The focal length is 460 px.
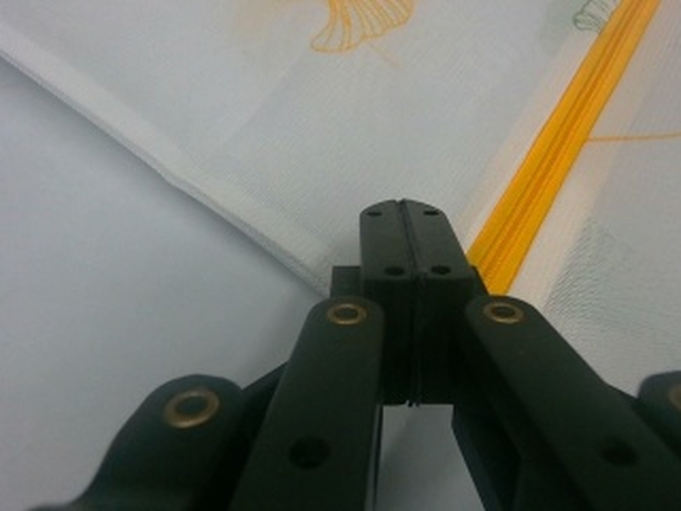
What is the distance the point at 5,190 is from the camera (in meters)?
0.118

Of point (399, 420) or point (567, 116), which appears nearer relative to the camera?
point (399, 420)

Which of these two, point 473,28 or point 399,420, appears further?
point 473,28

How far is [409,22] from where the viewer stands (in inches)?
5.62

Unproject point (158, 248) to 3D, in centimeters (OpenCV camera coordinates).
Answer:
(-4.3, -0.2, 11.2)

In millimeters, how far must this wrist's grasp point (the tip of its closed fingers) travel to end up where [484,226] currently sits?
22

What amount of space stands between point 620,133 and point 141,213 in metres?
0.135

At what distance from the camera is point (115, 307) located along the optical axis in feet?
0.346

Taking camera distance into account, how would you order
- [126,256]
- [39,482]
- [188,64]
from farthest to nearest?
[188,64] > [126,256] > [39,482]

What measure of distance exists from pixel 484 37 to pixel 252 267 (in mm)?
102

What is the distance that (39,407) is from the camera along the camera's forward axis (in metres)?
0.096

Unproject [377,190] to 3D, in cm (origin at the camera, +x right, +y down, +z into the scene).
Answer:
(1.0, -1.7, 12.0)

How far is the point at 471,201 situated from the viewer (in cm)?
11.9

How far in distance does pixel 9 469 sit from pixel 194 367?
3.7 centimetres

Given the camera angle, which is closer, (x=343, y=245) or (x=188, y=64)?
(x=343, y=245)

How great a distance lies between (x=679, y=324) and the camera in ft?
0.348

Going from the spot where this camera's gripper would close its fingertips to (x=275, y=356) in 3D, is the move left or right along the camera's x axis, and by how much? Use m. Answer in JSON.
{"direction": "left", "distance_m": 0.031}

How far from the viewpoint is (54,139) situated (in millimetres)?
125

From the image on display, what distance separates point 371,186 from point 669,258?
7.9 centimetres

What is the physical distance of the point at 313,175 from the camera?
4.77 inches

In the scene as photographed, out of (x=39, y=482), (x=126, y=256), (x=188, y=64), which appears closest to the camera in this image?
(x=39, y=482)

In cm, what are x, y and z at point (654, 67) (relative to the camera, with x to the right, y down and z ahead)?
(10.1, -6.1, 14.1)

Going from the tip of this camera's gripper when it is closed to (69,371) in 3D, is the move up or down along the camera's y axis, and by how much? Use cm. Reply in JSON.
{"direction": "down", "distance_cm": 2.2}

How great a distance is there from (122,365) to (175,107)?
6.9 cm

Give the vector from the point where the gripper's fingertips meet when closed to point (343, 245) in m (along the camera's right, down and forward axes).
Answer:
(-0.016, -0.004, 0.002)

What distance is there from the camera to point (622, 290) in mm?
109

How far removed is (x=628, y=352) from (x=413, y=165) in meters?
0.070
